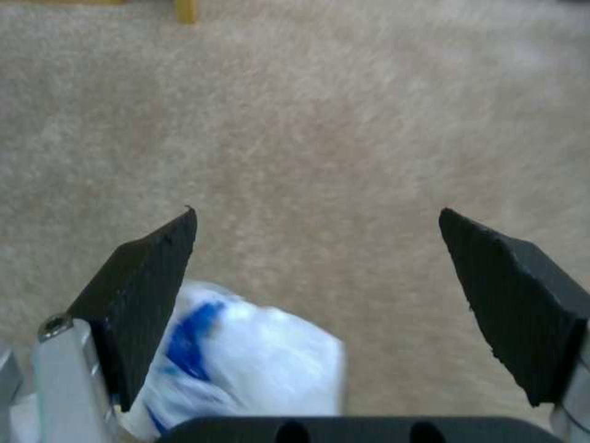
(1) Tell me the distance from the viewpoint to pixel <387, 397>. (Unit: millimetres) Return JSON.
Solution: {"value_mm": 204}
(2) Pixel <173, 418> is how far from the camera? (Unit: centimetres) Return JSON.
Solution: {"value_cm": 15.0}
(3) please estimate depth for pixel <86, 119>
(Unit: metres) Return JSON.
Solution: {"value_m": 0.324}
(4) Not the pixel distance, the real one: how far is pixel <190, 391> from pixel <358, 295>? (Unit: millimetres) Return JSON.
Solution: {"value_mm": 139}
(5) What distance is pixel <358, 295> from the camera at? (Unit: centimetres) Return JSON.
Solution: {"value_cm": 24.1}
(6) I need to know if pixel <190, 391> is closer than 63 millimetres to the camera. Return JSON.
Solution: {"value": false}
